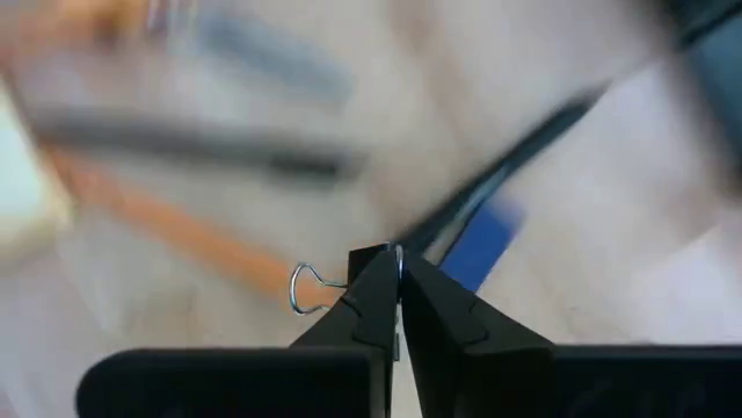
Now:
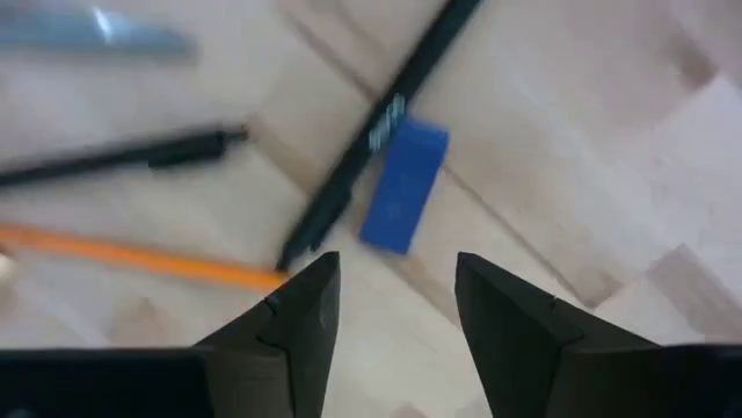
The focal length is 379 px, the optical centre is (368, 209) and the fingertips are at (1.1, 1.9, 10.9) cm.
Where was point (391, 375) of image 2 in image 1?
out of view
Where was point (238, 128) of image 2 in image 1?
[350, 161]
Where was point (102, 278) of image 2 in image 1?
[159, 257]
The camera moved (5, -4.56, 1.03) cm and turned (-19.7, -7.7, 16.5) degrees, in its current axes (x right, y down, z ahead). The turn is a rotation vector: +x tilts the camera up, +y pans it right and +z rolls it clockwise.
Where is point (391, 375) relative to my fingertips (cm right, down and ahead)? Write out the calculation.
In image 1: out of view, so can't triangulate
Estimated depth: about 16.8 cm
Right of the camera = (x - centre x) * depth / focal length = (391 - 368) * 16.8 / 379 = 1.0 cm
Down from the camera = (y - centre y) * depth / focal length = (375 - 209) * 16.8 / 379 = 7.4 cm
Offset = (right, down, depth) - fingertips = (1.0, 7.4, 16.8) - (1.1, 1.9, 10.9) = (-0.1, 5.5, 5.9) cm
Would closing now pinch that exact spot? no
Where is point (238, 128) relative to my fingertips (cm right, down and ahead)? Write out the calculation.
In image 1: (350, 161)
Lens distortion: small
Without the rotation = (350, 161) rotated by (19.7, 7.7, -16.5) degrees = (367, 19)
Parallax in x = 367 - 238 = 129 px
Pixels from centre = 367 - 368 = -1 px
Depth = (focal length * move right - pixels from centre * move ahead) / parallax = (379 * 5 - (-1) * 1.03) / 129 = (1895 - (-1.03)) / 129 = 1896.03 / 129 = 14.7 cm
Right of the camera = (x - centre x) * depth / focal length = (238 - 368) * 14.7 / 379 = -5.0 cm
Down from the camera = (y - centre y) * depth / focal length = (128 - 209) * 14.7 / 379 = -3.1 cm
Offset = (right, down, depth) - fingertips = (-5.0, -3.1, 14.7) - (1.1, 1.9, 10.9) = (-6.1, -5.0, 3.8) cm
Would closing now pinch that exact spot? no
